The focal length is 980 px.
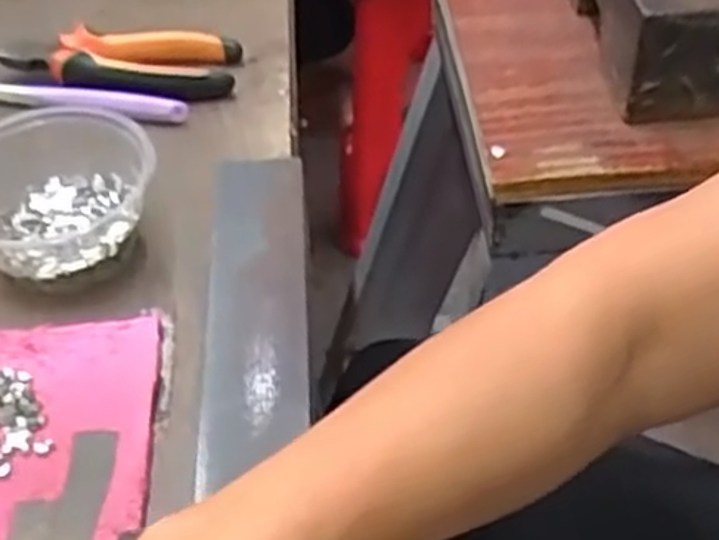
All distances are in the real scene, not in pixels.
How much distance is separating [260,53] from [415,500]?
390 millimetres

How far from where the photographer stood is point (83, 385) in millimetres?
444

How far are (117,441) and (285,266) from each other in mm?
129

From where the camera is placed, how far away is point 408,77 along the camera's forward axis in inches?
51.75

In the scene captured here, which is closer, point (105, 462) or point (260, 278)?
point (105, 462)

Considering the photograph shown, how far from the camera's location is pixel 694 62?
0.607 metres

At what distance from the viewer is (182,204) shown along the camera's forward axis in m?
0.536

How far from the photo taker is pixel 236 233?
20.38 inches

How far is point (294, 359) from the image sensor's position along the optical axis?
459 mm

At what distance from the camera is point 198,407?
44.5 cm

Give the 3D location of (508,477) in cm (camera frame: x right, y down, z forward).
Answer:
(5.4, 7.5, 35.0)

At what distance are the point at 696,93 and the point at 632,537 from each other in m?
0.278

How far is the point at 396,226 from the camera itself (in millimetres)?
989

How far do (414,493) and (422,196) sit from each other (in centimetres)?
64.8

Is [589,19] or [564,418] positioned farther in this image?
[589,19]

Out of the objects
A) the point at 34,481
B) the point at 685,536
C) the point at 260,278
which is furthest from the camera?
the point at 685,536

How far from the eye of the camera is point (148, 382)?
0.446 meters

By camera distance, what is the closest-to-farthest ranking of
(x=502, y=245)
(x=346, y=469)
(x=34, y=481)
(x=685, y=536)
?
1. (x=346, y=469)
2. (x=34, y=481)
3. (x=685, y=536)
4. (x=502, y=245)

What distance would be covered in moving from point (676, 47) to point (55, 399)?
41.4 cm

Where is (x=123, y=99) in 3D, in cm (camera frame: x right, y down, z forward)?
(-14.3, -10.3, 59.7)

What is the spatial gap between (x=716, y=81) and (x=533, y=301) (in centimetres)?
31.8

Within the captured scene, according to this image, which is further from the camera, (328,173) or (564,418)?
(328,173)

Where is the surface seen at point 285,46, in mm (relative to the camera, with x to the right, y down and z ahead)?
(-49, -148, 655)
